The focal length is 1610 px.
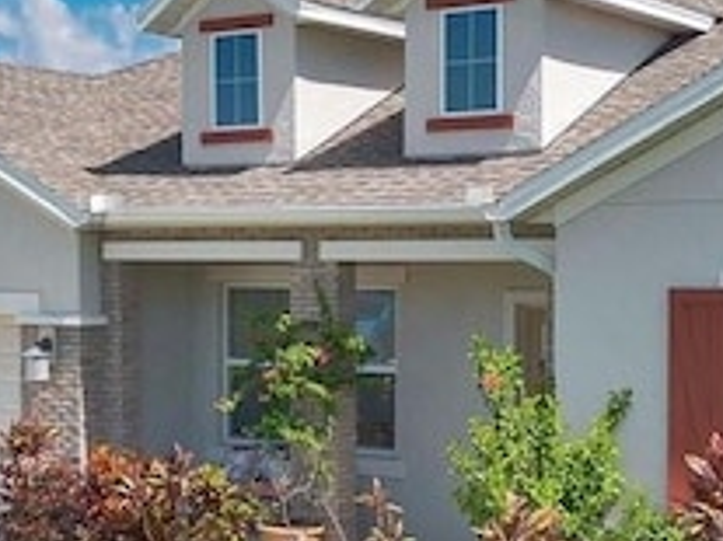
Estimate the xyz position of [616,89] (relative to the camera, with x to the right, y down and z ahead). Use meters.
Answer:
(2.59, -1.83, 16.49)

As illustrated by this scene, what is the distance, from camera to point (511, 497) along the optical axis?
11.8 meters

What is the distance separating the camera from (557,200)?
523 inches

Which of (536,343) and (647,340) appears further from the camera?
(536,343)

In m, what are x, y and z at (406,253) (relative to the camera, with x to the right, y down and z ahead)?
(0.41, -0.15, 14.58)

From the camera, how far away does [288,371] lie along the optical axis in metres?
14.7

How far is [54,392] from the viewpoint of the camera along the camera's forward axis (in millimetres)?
16287

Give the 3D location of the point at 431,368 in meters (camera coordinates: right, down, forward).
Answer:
(0.70, 0.98, 16.09)

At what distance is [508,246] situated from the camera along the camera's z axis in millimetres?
13470

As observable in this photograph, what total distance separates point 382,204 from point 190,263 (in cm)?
330

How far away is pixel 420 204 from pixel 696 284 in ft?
9.04

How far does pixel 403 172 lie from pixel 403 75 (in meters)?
2.43

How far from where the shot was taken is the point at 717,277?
12.5 metres

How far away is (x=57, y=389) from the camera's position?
640 inches

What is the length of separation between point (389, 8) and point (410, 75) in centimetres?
80

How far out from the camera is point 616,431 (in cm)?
1297

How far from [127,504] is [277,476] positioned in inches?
59.4

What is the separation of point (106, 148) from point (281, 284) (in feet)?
9.10

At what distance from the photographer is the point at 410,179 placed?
603 inches
